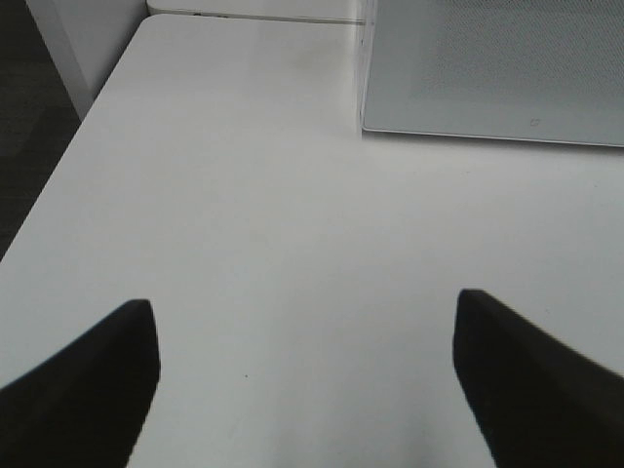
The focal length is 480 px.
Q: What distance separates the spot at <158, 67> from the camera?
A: In camera coordinates, the spot at <158, 67> has a depth of 62.4 cm.
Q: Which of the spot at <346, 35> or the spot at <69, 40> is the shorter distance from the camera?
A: In this photo, of the spot at <346, 35> and the spot at <69, 40>, the one closer to the camera is the spot at <69, 40>.
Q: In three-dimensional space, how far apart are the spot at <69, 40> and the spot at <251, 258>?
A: The estimated distance from the spot at <251, 258> to the spot at <69, 40> is 34.4 cm.
